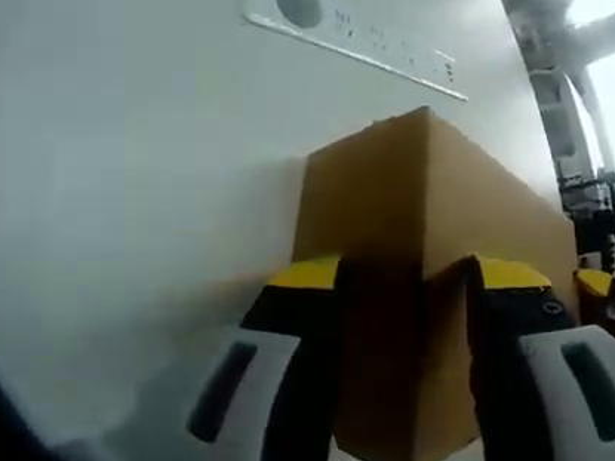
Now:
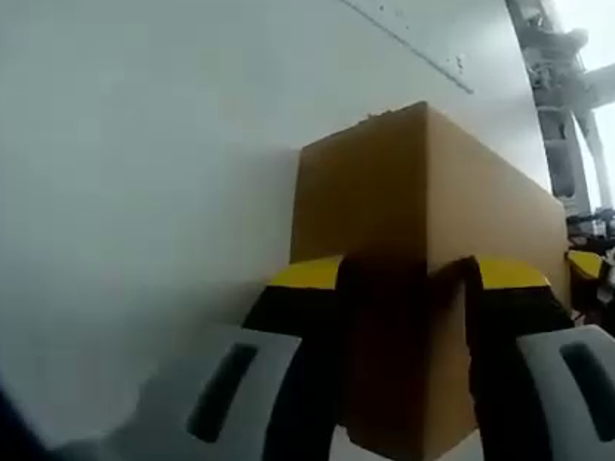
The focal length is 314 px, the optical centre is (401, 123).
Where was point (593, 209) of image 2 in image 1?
[596, 171]
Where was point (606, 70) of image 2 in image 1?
[596, 25]
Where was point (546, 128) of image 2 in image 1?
[540, 92]
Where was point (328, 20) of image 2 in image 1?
[285, 73]
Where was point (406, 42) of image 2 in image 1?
[384, 66]
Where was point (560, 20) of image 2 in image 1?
out of view
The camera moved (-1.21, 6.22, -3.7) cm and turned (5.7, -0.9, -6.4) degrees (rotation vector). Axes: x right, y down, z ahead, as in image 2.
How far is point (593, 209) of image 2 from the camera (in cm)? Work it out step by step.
In image 1: (596, 171)
Lens distortion: too large to triangulate
Estimated depth ≈ 185.8 cm
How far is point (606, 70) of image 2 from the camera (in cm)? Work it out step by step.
In image 1: (596, 25)
Lens distortion: too large to triangulate
Estimated depth ≈ 371.4 cm
